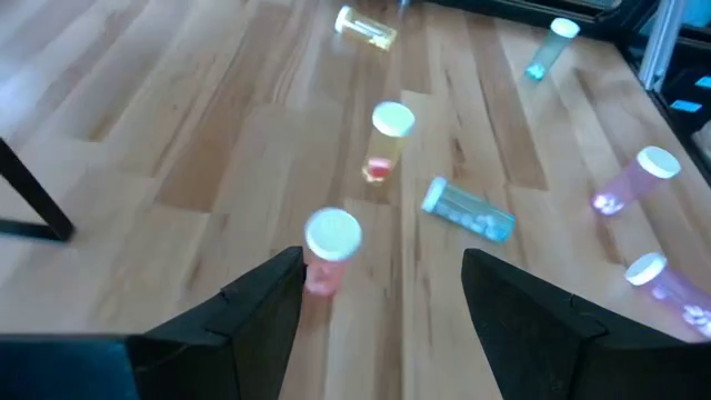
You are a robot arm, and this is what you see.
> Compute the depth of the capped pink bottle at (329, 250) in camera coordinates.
Around 17.1 centimeters
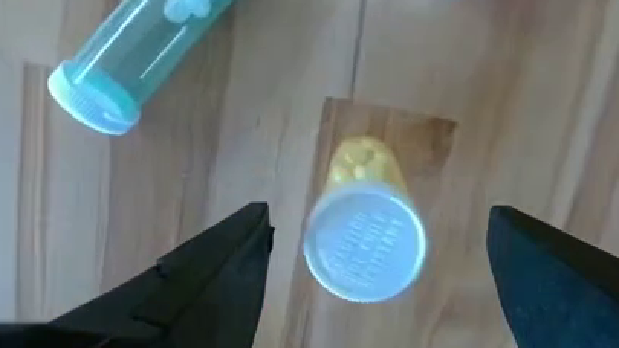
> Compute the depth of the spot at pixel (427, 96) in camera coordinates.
Around 15.2 centimeters
